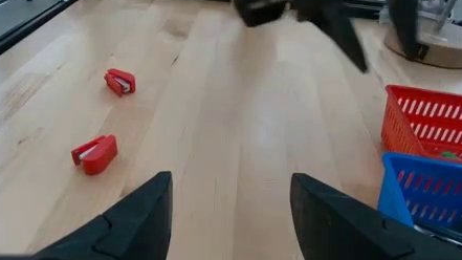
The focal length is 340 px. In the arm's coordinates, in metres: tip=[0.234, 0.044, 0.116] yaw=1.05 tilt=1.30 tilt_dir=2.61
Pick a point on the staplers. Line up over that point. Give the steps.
Staplers: at (95, 152)
Going straight down, the gripper lands: below the image
Offset right in the image ≈ -0.096 m
Offset up in the image ≈ 0.145 m
Image right, in the arm's axes = (cos(yaw), sin(yaw)) = (cos(1.05), sin(1.05)) = (0.498, 0.867)
Image up, in the arm's axes = (-sin(yaw), cos(yaw)) = (-0.867, 0.498)
Move = offset right * image right + offset up * image up = -0.096 * (0.498, 0.867) + 0.145 * (-0.867, 0.498) = (-0.174, -0.011) m
New position = tip + move = (0.234, 0.044) + (-0.174, -0.011) = (0.060, 0.033) m
Distance to move = sqrt((-0.174)^2 + (-0.011)^2) = 0.174 m
Lined up already (within 0.02 m)? 0.174 >= 0.02, so no
